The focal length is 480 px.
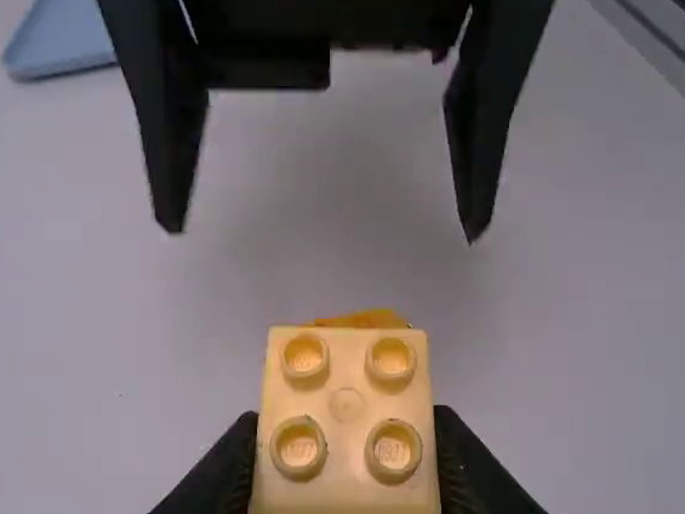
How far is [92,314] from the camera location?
0.256m

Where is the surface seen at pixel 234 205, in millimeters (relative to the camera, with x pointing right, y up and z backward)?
(-67, 32, -296)

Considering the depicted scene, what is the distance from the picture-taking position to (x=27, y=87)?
415 millimetres

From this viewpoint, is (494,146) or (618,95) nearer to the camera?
(494,146)

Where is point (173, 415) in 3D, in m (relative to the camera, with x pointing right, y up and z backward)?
(-0.077, -0.073, -0.216)

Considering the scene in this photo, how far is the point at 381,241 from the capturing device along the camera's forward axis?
265mm

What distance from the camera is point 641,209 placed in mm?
260

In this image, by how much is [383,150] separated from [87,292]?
19.8 centimetres

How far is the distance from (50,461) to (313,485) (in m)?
0.188

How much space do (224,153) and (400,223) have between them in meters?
0.139

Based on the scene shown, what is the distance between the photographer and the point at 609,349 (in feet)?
0.695

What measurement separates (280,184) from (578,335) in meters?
0.190

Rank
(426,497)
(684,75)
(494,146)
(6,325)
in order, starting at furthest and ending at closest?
(684,75), (6,325), (494,146), (426,497)

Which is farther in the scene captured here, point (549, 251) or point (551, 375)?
point (549, 251)

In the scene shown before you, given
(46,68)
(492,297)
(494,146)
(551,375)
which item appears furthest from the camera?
(46,68)

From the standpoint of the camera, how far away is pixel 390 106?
0.342 m

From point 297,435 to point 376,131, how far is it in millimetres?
272

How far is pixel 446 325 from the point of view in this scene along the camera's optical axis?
229mm

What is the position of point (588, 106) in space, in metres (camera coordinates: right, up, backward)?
(0.167, 0.102, -0.319)

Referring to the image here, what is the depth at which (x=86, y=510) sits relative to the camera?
193mm

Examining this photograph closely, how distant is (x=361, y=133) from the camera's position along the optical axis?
0.326 meters

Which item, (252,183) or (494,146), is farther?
(252,183)

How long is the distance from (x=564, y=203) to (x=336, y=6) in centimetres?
17.7
